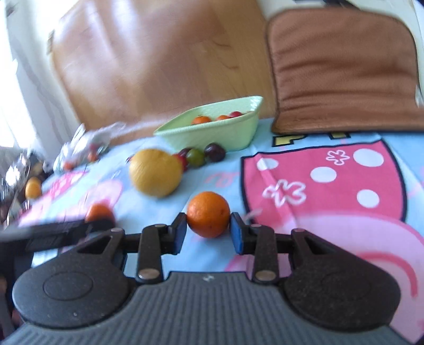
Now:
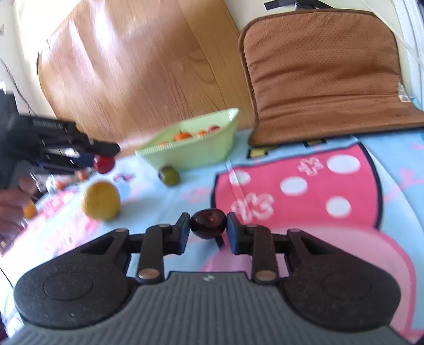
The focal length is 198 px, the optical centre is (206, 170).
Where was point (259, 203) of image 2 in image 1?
[290, 189]
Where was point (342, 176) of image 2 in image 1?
[369, 169]
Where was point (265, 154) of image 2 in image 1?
[291, 143]
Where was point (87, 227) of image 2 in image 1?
hidden
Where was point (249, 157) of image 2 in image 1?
[275, 144]
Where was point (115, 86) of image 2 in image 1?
[132, 66]
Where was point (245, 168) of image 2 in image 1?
[272, 154]
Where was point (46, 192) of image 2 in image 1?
[53, 172]
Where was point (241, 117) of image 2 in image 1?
[263, 105]
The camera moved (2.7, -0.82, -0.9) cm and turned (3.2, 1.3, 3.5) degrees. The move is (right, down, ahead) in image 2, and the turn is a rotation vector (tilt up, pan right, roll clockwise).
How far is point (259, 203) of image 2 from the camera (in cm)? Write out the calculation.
Match in image 1: (290, 189)
Lens distortion: too large to triangulate
Depth ~ 18.9 cm
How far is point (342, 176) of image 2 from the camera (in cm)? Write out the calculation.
Match in image 1: (369, 169)
Lens distortion: too large to triangulate
Depth ~ 16.9 cm
